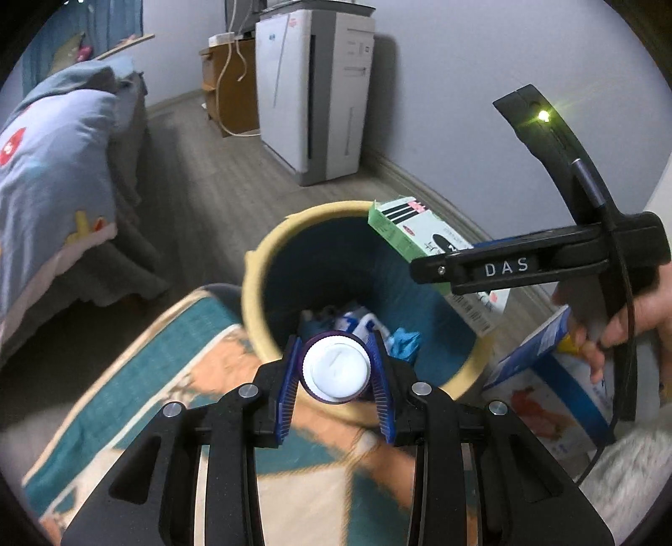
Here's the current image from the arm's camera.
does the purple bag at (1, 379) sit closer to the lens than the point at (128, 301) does The camera can't see the purple bag from here.
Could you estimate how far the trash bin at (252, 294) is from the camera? Approx. 0.231 m.
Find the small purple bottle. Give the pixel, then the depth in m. (336, 370), 0.092 m
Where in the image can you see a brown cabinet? (235, 80)
